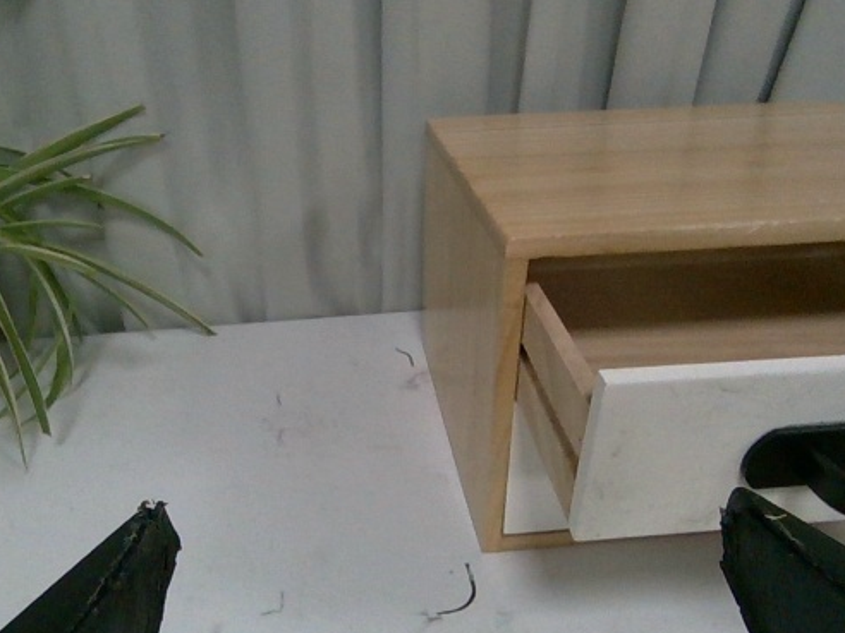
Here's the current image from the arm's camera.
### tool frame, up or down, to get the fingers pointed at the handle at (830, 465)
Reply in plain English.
Shift down.

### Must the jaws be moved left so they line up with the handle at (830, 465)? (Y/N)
N

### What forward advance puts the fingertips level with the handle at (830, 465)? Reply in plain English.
11.5 cm ahead.

